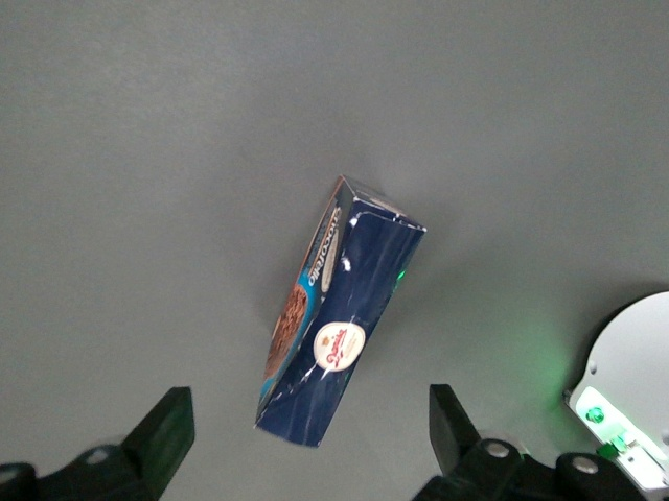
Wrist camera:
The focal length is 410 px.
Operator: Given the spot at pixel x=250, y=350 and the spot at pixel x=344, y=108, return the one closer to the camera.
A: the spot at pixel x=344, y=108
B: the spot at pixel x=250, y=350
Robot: A
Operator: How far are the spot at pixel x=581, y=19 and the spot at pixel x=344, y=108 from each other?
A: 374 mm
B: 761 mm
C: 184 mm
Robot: C
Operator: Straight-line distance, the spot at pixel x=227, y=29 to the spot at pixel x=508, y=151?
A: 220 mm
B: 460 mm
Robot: A
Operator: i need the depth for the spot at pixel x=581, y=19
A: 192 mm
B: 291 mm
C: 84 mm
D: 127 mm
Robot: B
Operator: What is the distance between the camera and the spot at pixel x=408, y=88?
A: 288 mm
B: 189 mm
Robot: A
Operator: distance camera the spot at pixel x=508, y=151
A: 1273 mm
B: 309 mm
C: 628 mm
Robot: B
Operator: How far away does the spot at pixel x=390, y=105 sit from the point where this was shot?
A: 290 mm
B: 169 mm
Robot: A
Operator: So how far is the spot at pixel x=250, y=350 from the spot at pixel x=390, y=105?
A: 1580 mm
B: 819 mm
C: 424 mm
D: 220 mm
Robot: D
